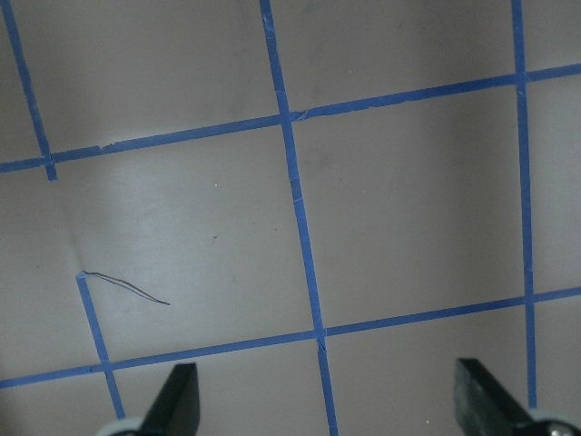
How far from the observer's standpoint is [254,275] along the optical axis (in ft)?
1.513

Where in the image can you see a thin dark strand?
(128,287)

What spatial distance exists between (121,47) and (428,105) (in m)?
0.307

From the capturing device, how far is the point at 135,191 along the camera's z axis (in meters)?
0.439

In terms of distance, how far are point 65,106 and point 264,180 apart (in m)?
0.210

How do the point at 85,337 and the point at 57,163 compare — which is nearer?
the point at 57,163

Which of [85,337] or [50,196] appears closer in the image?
[50,196]

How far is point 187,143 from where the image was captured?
0.429 meters

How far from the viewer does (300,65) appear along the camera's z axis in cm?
41.5

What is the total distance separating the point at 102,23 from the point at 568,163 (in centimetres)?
49.0

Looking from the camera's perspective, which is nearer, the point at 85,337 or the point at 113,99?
the point at 113,99

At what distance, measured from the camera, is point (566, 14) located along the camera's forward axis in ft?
1.336

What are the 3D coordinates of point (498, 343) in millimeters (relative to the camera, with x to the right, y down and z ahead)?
(237, 144, 484)

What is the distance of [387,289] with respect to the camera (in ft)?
1.532

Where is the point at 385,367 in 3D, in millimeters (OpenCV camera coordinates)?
(107, 173, 488)

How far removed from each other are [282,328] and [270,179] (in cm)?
16.9

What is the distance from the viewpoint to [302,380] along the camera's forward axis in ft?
1.608

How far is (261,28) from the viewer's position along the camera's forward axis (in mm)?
407
